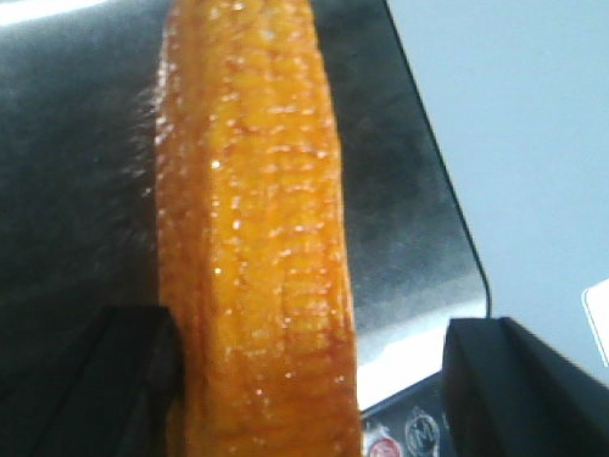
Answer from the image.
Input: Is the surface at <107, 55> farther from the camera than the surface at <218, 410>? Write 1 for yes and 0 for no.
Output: 1
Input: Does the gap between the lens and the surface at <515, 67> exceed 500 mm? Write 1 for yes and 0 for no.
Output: 0
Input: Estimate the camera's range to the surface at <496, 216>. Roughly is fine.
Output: Around 241 mm.
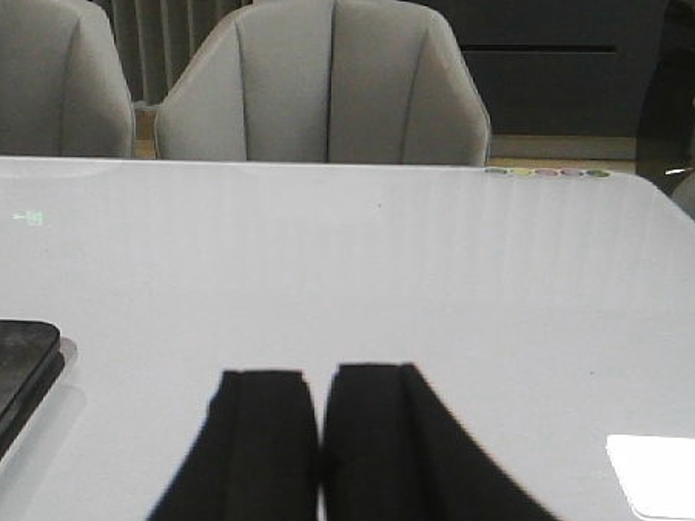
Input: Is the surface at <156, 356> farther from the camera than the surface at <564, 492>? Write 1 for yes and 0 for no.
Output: 1
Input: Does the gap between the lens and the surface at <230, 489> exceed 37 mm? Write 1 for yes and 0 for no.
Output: 1
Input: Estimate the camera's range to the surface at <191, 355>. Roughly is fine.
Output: Around 506 mm.
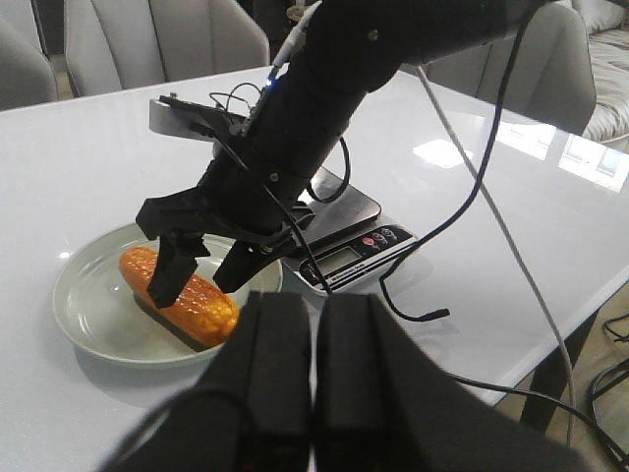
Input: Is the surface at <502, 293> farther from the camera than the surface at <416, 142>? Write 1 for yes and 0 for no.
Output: 0
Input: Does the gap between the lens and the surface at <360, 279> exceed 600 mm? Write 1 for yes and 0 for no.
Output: 0
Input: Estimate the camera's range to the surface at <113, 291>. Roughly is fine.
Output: Around 446 mm.
